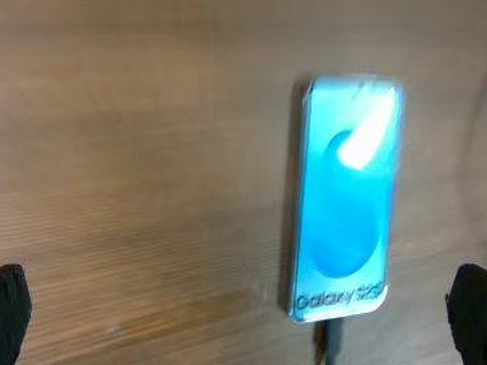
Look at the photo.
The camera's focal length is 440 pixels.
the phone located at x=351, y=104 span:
150 mm
